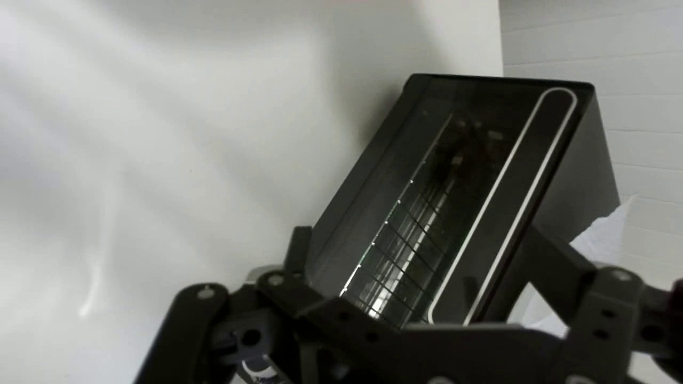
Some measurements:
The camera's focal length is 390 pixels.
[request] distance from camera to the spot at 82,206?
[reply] Approximately 28.7 cm.
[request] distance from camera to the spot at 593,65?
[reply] Approximately 69.9 cm.
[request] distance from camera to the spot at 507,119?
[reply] Approximately 35.3 cm.
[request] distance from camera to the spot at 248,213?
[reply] Approximately 37.3 cm.
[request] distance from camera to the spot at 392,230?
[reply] Approximately 38.6 cm.
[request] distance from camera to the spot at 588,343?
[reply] Approximately 8.1 cm.
